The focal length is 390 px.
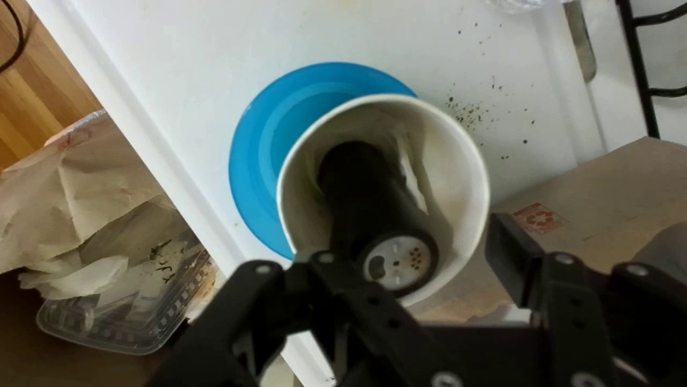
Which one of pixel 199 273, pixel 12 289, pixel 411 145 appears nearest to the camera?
pixel 411 145

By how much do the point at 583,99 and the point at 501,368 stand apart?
0.825ft

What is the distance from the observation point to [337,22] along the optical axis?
24.1 cm

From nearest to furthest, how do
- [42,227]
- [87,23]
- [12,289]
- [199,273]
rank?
[87,23] → [42,227] → [12,289] → [199,273]

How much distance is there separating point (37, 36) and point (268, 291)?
4.484 feet

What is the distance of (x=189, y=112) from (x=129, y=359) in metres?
0.416

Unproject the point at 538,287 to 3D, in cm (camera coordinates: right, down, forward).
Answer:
(5.6, 2.7, 11.6)

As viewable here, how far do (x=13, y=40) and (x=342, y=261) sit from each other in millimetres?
1402

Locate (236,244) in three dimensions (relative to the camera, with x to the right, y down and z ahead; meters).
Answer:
(-0.079, 0.035, 0.282)

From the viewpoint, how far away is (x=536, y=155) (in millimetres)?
281

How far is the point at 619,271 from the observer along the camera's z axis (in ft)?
0.378

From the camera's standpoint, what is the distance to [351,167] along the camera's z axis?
0.197 m

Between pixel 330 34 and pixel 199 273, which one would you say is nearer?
pixel 330 34

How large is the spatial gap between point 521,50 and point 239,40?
0.180 meters

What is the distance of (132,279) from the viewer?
1.616ft

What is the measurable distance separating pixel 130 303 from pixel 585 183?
0.536 metres

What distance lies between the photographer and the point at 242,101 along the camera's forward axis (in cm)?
25.0

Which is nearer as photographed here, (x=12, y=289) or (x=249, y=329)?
(x=249, y=329)

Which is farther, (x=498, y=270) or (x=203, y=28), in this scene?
(x=203, y=28)

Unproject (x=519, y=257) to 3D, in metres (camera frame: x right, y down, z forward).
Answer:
(0.059, 0.021, 0.136)

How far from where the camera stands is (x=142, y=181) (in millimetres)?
430

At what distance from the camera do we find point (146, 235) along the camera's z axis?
1.567 ft

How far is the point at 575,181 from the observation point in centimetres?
27.1
